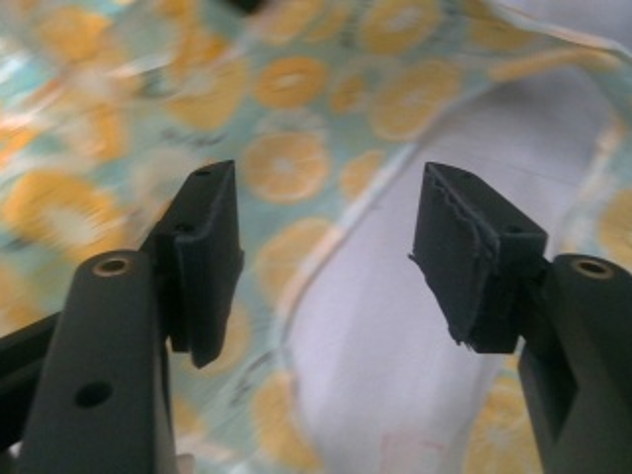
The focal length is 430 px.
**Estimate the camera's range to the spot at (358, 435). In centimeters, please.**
Depth: 18 centimetres.

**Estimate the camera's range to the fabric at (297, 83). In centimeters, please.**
Depth: 26 centimetres.

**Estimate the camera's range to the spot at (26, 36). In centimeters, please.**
Depth: 29 centimetres.

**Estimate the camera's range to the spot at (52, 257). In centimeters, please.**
Depth: 22 centimetres.

